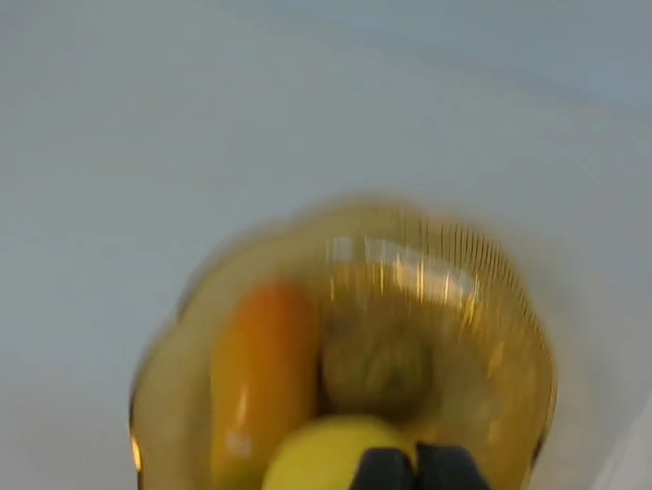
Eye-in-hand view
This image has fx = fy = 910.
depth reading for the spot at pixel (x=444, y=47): 0.65 m
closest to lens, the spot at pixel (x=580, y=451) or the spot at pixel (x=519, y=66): The spot at pixel (x=580, y=451)
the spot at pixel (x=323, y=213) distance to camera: 0.59 m
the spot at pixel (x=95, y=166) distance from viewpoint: 0.67 m
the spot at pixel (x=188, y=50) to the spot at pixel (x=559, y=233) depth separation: 0.15 m
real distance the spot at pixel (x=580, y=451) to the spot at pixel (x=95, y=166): 0.39 m
